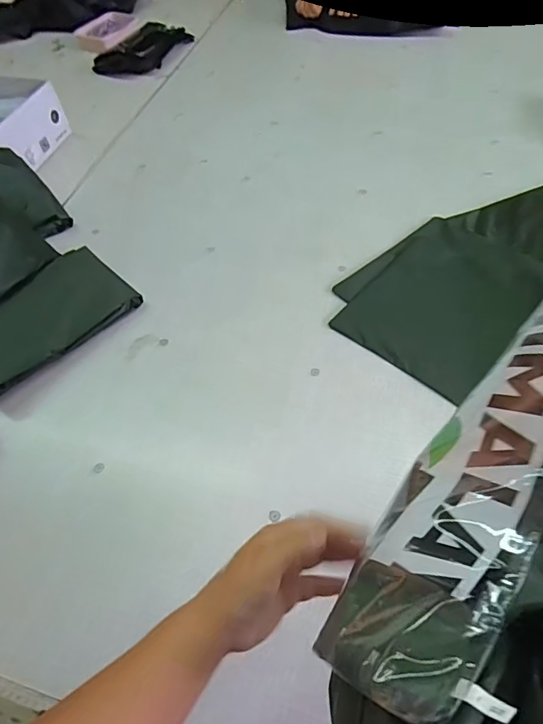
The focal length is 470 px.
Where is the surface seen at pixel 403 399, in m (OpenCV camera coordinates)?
(0.185, 0.052, 0.653)

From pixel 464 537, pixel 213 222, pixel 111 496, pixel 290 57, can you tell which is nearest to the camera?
pixel 464 537

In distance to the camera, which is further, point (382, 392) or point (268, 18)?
point (268, 18)

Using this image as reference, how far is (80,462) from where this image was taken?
634 mm

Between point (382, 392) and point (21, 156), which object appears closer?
point (382, 392)

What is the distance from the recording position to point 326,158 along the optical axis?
103.5 centimetres

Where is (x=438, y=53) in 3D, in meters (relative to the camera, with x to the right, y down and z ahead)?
(0.463, -0.853, 1.287)

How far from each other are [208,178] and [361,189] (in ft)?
1.08

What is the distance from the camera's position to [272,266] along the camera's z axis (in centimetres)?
84.6

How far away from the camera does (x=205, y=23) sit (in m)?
1.56

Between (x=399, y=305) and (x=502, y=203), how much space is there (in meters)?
0.33

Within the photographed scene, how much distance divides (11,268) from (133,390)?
1.074 ft

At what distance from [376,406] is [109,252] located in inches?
22.56

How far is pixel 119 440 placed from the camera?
64.9cm

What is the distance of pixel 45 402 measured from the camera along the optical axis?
0.69 metres

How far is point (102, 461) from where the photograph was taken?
63.8 centimetres

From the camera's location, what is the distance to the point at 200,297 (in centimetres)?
79.9

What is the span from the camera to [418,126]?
3.511 ft

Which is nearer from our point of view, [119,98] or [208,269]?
[208,269]

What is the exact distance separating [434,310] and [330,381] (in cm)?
20.0

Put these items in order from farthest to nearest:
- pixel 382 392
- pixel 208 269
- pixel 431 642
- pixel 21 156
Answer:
pixel 21 156 > pixel 208 269 > pixel 382 392 > pixel 431 642

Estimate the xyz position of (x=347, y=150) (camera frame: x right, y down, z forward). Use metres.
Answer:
(0.170, -0.476, 1.046)

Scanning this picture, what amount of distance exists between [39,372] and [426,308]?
599 millimetres
